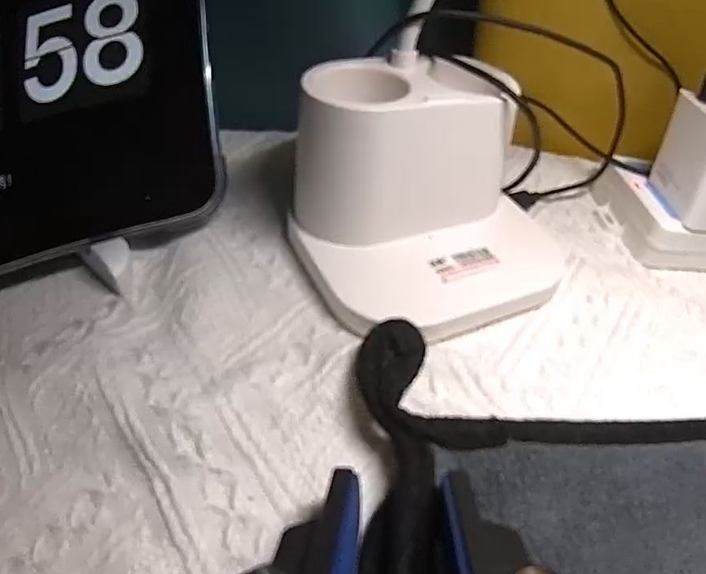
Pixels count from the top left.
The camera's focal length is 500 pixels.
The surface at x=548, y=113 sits 26 centimeters from the camera.
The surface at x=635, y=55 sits 23 centimeters from the camera.
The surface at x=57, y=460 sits 13 centimeters from the camera.
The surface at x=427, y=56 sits 19 centimeters from the camera.
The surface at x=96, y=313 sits 18 centimeters from the camera.
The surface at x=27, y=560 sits 11 centimeters from the camera.
